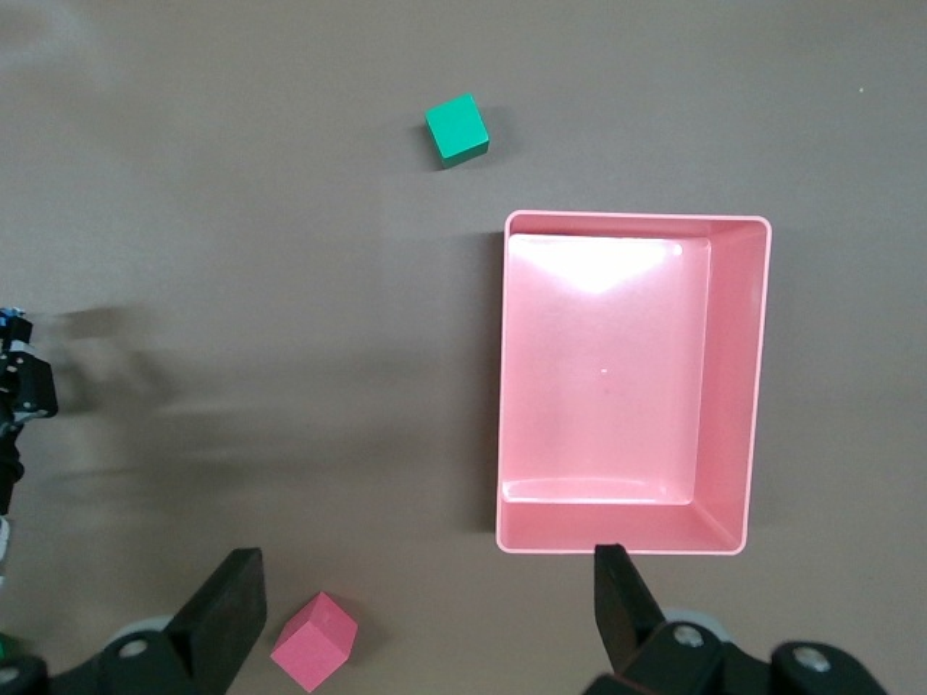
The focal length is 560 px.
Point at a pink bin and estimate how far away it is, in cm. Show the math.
Location: (630, 530)
Edges: (501, 381), (757, 388)
Span in pixels = sqrt((757 - 501)^2 + (388 - 381)^2) = 256 px
Real span: about 25.6 cm
Distance from the camera = focal length * real span / span in pixels = 560 * 25.6 / 256 = 56.0 cm
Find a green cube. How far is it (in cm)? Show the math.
Location: (455, 129)
Edges: (446, 101), (468, 157)
Span in pixels = sqrt((468 - 446)^2 + (157 - 101)^2) = 60 px
Real span: about 5.7 cm
Distance from the camera = focal length * real span / span in pixels = 560 * 5.7 / 60 = 53.2 cm
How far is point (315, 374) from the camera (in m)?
0.619
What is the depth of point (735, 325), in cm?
56.7
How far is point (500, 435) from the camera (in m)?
0.581
